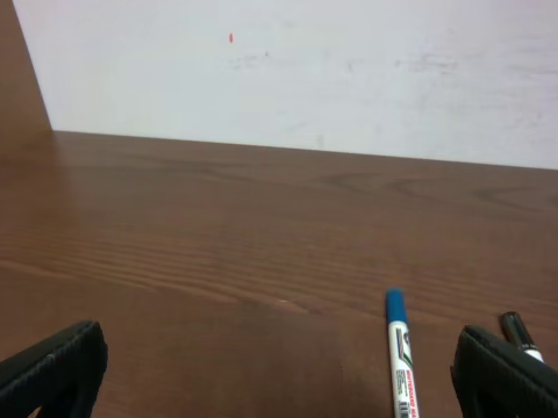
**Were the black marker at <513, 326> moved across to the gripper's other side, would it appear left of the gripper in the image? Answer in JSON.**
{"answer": "yes"}

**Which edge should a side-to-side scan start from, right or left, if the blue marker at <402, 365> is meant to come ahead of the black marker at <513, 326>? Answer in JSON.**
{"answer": "left"}

